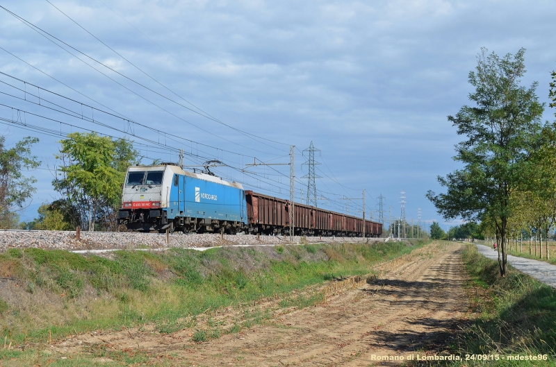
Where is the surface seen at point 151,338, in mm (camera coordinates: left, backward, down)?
(3023, -11883, 3714)

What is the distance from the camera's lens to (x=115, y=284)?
15.3 metres

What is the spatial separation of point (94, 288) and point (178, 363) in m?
5.95

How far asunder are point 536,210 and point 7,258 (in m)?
29.9

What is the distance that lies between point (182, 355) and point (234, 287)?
33.8ft

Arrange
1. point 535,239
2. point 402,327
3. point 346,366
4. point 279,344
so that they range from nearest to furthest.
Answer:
point 346,366 < point 279,344 < point 402,327 < point 535,239

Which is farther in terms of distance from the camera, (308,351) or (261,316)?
(261,316)

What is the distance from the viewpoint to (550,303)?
505 inches

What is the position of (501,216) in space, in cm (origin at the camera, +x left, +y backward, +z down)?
(-997, -2212, 146)

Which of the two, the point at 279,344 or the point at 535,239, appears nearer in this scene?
the point at 279,344

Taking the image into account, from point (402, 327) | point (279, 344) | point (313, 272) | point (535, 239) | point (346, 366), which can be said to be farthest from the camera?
point (535, 239)

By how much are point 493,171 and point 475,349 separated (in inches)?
508

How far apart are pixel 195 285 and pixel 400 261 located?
29811 millimetres

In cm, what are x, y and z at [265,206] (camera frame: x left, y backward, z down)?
(118, -4538, 210)

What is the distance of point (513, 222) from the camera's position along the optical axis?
128 feet

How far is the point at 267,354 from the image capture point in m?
11.0

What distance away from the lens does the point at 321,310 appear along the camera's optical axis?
17.6 metres

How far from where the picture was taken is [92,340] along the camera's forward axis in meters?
11.1

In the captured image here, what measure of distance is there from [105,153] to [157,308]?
36509mm

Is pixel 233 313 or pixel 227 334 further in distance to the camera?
pixel 233 313

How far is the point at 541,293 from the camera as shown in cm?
1494

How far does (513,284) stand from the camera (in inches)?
766

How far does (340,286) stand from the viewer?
2414cm
